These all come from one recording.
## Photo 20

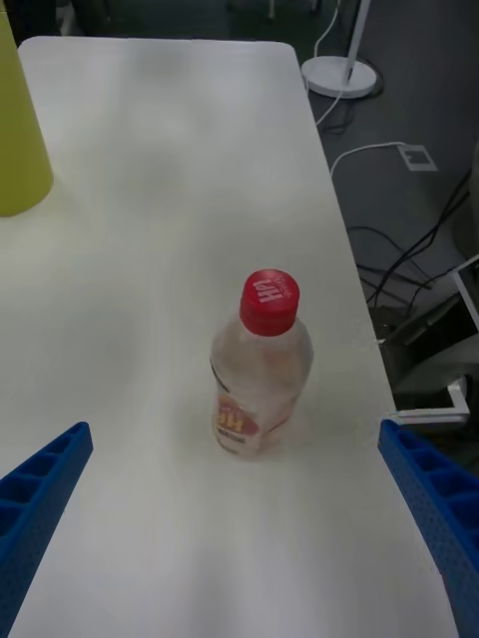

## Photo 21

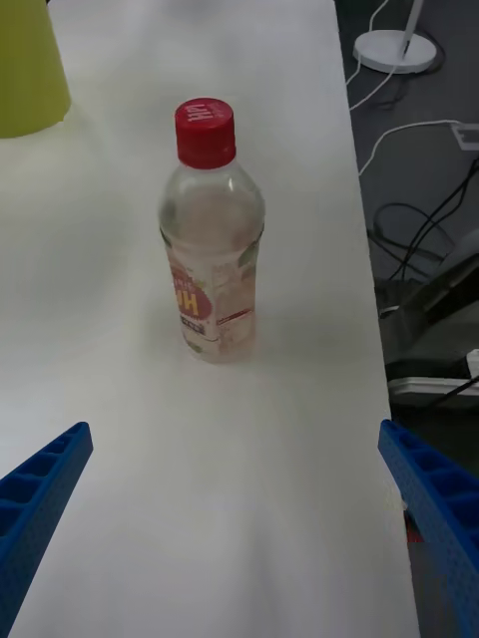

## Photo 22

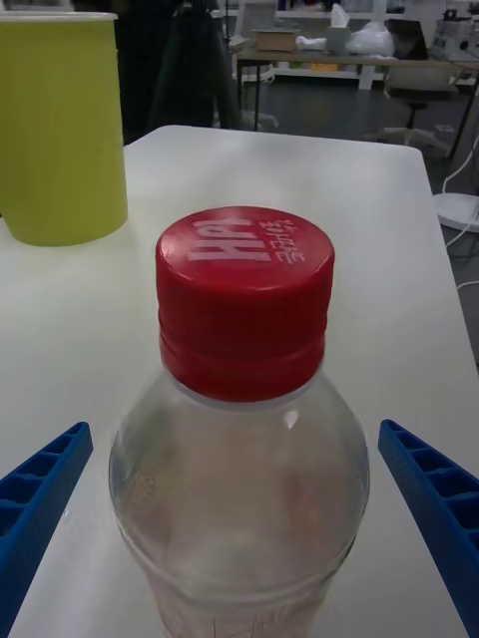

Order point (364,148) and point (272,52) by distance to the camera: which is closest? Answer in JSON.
{"estimate": "point (364,148)"}

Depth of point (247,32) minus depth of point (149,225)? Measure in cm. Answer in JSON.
{"estimate_cm": 254.0}

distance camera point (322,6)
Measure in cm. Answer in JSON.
{"estimate_cm": 390.3}

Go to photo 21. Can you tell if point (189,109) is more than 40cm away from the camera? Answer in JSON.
{"estimate": false}

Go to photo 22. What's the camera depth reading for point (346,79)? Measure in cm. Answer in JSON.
{"estimate_cm": 543.0}

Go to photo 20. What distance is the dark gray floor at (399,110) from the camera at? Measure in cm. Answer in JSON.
{"estimate_cm": 220.3}

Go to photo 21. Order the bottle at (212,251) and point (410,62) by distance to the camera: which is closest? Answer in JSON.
{"estimate": "bottle at (212,251)"}

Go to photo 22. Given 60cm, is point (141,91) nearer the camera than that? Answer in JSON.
{"estimate": false}

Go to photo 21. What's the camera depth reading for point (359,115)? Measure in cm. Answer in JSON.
{"estimate_cm": 193.6}

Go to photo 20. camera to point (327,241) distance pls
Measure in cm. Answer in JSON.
{"estimate_cm": 53.3}

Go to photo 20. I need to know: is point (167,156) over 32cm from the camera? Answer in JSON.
{"estimate": true}

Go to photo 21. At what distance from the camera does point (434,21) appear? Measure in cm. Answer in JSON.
{"estimate_cm": 250.8}

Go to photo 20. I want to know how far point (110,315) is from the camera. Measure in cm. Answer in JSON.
{"estimate_cm": 45.0}

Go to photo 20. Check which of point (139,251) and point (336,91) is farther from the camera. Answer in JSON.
{"estimate": "point (336,91)"}

